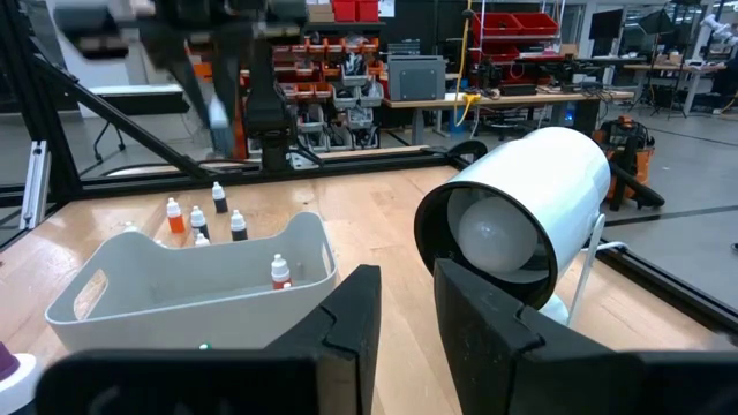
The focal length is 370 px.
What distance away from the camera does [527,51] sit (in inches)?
113.61

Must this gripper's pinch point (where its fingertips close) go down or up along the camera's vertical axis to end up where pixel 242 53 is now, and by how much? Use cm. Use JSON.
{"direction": "up", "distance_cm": 14.7}

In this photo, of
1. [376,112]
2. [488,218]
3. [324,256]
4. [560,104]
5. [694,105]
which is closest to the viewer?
[488,218]

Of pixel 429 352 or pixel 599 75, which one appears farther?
pixel 599 75

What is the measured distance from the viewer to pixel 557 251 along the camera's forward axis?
0.22m

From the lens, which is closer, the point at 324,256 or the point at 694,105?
the point at 324,256

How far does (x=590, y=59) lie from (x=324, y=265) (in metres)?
3.10

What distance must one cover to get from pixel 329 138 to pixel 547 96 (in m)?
1.30

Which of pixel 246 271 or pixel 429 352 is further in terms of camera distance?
pixel 246 271

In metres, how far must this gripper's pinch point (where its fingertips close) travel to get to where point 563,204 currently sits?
0.17

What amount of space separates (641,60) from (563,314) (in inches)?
153.00

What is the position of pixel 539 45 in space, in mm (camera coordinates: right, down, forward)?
(1348, -1298, 2960)

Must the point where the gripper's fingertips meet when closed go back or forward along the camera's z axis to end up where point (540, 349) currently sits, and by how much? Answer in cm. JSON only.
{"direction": "back", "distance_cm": 5.2}

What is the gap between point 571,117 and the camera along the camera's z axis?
2.52 meters

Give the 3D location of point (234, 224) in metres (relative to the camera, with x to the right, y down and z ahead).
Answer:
(-0.172, 0.021, 0.470)

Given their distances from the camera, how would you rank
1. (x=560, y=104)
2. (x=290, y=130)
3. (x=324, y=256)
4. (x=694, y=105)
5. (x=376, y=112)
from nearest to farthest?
(x=324, y=256)
(x=290, y=130)
(x=376, y=112)
(x=560, y=104)
(x=694, y=105)

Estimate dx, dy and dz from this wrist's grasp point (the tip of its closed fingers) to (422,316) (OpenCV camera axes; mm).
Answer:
(40, 87, 253)

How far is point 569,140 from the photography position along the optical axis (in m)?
0.28

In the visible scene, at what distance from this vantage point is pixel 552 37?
2.93 metres

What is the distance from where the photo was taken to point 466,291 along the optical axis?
0.08m

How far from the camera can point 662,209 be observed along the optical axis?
2.15 meters

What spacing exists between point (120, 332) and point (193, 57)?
8.31 inches

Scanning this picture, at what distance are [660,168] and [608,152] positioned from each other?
40.37 inches

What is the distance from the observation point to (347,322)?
0.218 feet

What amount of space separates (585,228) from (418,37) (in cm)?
282.5

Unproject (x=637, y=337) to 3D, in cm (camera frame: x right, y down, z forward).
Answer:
(23.6, 11.5, 32.6)

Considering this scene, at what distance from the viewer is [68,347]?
0.24m
